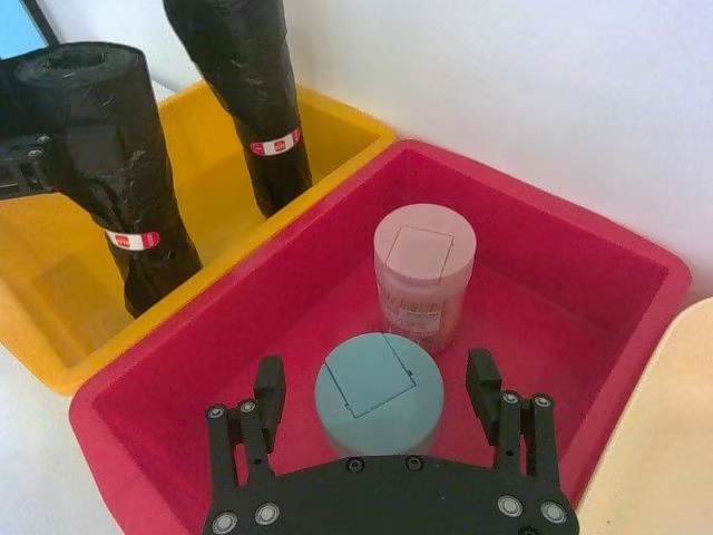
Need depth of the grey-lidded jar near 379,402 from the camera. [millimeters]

The camera is 161 millimeters from the grey-lidded jar near 379,402.

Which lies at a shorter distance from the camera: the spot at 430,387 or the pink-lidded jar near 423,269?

The nearer one is the spot at 430,387.

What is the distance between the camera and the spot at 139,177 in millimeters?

I'd say 201 millimeters.

